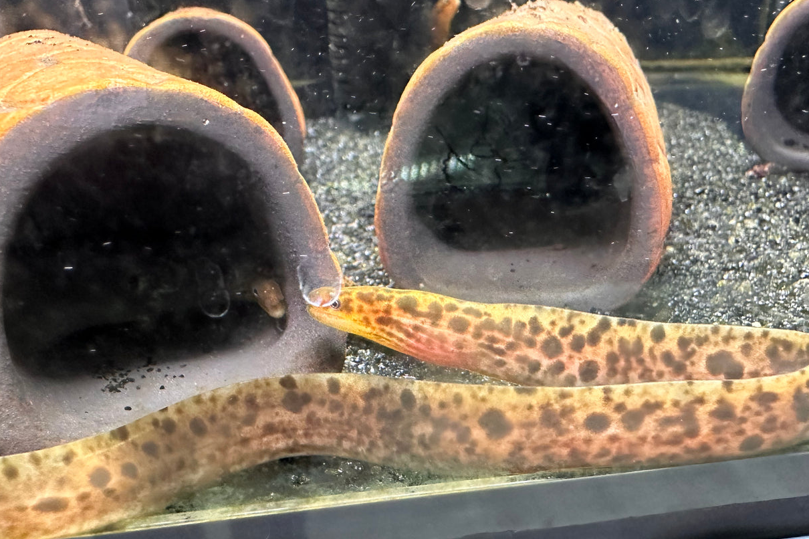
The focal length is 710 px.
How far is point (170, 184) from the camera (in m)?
0.250
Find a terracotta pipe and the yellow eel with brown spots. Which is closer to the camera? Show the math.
Terracotta pipe: pixel (527, 164), depth: about 33.4 cm
Yellow eel with brown spots: pixel (432, 422), depth: about 21.7 cm
Depths: 21.7 < 33.4
Answer: yellow eel with brown spots
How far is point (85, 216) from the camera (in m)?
0.244
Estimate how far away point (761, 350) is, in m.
0.232
